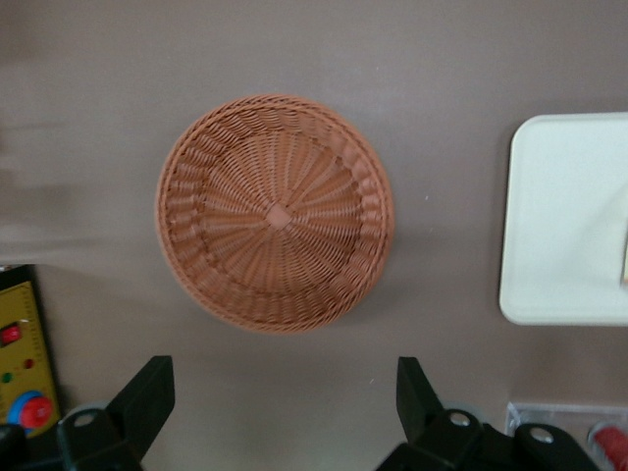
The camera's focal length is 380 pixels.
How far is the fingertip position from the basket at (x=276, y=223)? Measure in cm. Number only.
35
